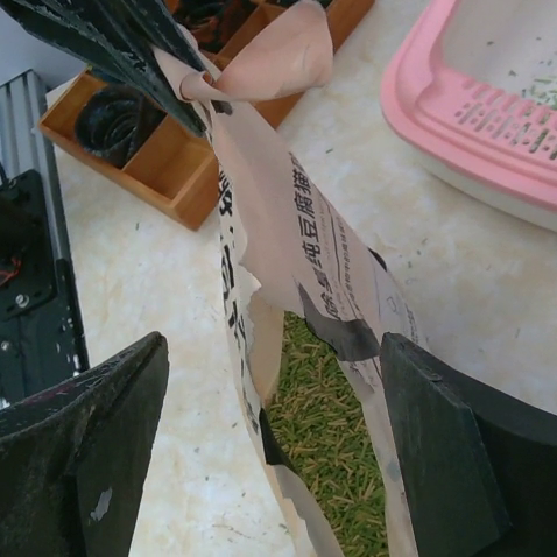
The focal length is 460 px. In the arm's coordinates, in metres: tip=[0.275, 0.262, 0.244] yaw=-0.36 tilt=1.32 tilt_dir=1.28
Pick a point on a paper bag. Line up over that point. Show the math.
Paper bag: at (274, 206)
Going straight down, the gripper lands at: (360, 431)
Error right in the image: about 0.007 m (measured in the arm's xy plane; from this camera angle, the point appears left of the landing spot)
Error up in the image: about 0.033 m
Image right, in the arm's axes = (cos(yaw), sin(yaw)) = (cos(-0.36), sin(-0.36)) = (0.936, -0.352)
Image up, in the arm's axes = (-sin(yaw), cos(yaw)) = (0.352, 0.936)
Move = error right * image right + error up * image up = 0.007 * (0.936, -0.352) + 0.033 * (0.352, 0.936) = (0.018, 0.028) m
Goal = tip + move = (0.275, 0.262) + (0.018, 0.028) = (0.293, 0.290) m
Distance to move = sqrt(0.018^2 + 0.028^2) = 0.033 m
Lined up to begin with (within 0.02 m)? 0.033 >= 0.02, so no
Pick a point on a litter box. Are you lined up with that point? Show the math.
Litter box: at (471, 79)
Going straight down, the gripper lands at: (360, 431)
Error right in the image: about 0.111 m
Error up in the image: about 0.241 m
Image right, in the arm's axes = (cos(yaw), sin(yaw)) = (cos(-0.36), sin(-0.36)) = (0.936, -0.352)
Image up, in the arm's axes = (-sin(yaw), cos(yaw)) = (0.352, 0.936)
Move = error right * image right + error up * image up = 0.111 * (0.936, -0.352) + 0.241 * (0.352, 0.936) = (0.189, 0.187) m
Goal = tip + move = (0.275, 0.262) + (0.189, 0.187) = (0.464, 0.449) m
Distance to move = sqrt(0.189^2 + 0.187^2) = 0.266 m
Lined up (within 0.02 m)? 0.266 >= 0.02, so no
